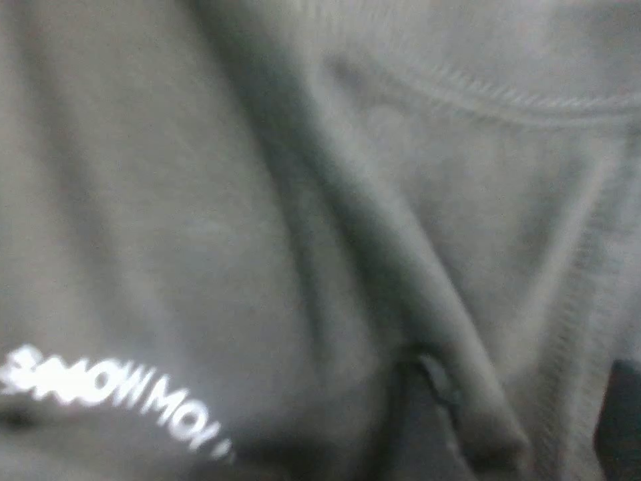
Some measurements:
pixel of the logo: (121, 394)
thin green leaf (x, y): not found
